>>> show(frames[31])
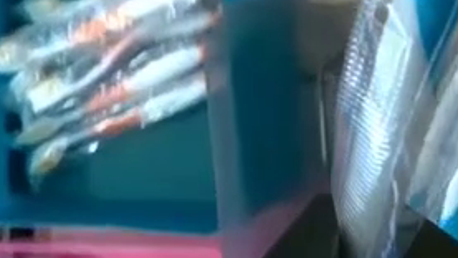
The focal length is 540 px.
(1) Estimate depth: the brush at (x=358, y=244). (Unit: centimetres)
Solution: About 8.4 cm
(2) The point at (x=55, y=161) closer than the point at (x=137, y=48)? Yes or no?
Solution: No
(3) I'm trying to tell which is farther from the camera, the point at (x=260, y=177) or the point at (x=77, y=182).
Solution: The point at (x=77, y=182)
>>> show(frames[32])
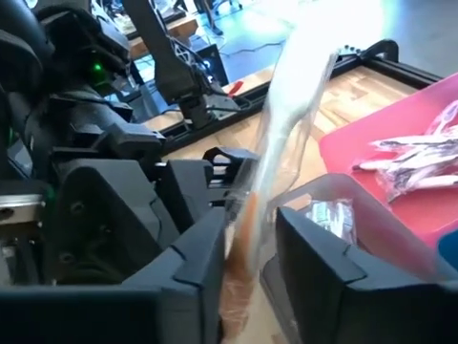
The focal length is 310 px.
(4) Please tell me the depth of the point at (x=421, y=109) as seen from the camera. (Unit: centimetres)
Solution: About 43.5 cm
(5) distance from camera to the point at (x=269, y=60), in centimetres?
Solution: About 282.4 cm
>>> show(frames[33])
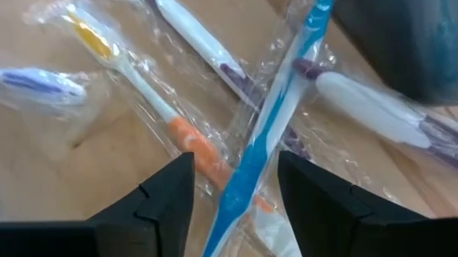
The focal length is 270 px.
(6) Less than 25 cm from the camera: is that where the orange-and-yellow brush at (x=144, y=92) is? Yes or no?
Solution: Yes
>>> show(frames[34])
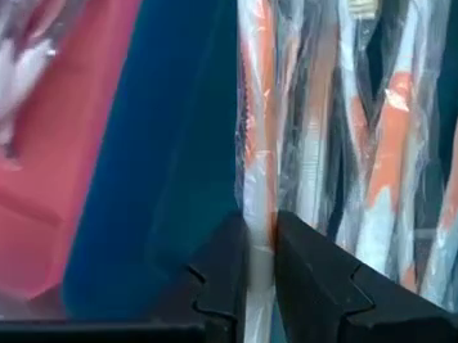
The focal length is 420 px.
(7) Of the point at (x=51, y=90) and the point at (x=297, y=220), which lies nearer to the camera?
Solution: The point at (x=297, y=220)
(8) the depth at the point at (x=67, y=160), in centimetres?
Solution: About 26.3 cm
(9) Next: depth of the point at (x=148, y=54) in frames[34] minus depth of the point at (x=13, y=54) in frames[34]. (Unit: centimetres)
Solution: About -4.9 cm
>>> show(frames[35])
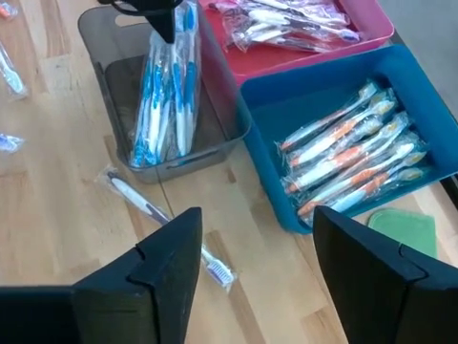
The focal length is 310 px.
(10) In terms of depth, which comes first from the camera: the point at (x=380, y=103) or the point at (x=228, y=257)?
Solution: The point at (x=228, y=257)
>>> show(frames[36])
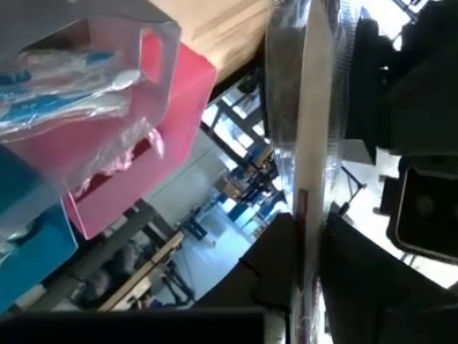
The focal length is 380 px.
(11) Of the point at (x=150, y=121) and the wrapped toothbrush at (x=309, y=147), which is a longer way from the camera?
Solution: The point at (x=150, y=121)
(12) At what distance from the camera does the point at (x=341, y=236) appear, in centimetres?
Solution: About 8.5 cm
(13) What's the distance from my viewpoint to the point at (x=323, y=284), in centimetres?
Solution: About 9.2 cm
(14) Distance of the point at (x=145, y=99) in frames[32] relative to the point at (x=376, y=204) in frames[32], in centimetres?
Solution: About 249.6 cm
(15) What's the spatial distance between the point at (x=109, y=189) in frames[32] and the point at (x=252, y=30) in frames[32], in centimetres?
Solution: About 387.7 cm
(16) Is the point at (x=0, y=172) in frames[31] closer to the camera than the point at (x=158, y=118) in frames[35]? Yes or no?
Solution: No
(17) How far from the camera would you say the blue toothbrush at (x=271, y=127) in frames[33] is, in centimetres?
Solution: About 11.9 cm
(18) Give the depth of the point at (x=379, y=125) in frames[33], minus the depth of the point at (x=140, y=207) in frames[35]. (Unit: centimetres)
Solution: -23.1 cm
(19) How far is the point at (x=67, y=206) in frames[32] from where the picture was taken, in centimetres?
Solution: About 11.6 cm
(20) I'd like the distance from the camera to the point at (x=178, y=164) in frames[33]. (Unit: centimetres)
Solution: About 9.2 cm
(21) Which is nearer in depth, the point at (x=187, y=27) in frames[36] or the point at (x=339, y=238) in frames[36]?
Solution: The point at (x=339, y=238) in frames[36]
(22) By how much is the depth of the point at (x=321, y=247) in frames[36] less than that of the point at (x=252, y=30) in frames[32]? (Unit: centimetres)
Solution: 351.2 cm
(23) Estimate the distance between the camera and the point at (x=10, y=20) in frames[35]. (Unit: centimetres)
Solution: About 40.7 cm
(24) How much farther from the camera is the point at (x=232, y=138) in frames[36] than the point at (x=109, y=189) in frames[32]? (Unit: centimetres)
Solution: 379.0 cm
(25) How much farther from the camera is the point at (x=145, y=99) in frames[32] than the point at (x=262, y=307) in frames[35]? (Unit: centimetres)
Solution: 222.5 cm
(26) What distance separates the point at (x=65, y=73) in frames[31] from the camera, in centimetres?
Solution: About 36.0 cm
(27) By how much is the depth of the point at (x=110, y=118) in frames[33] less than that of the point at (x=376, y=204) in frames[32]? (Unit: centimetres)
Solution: 18.0 cm
